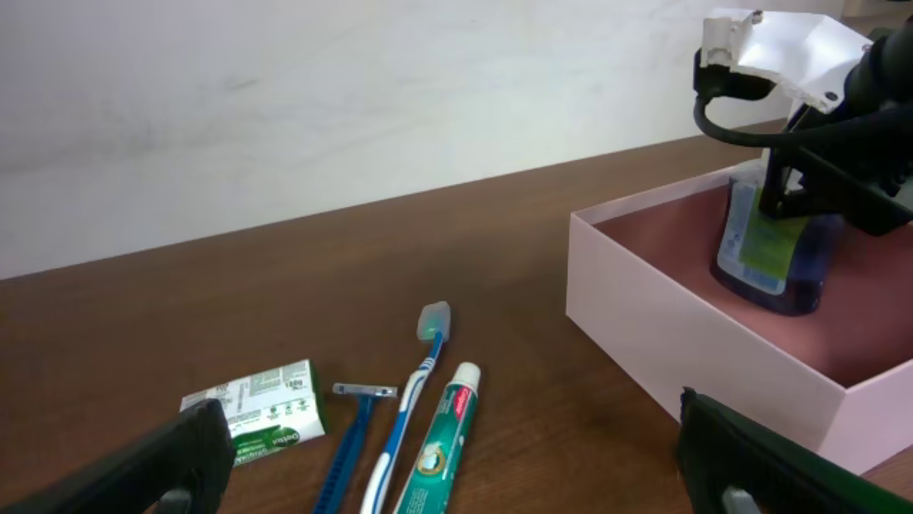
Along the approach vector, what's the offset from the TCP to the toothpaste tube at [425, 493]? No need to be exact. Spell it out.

nine centimetres

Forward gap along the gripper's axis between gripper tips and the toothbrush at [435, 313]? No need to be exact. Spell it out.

twenty-five centimetres

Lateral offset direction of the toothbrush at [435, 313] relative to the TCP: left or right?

left

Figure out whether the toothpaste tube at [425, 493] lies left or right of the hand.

left

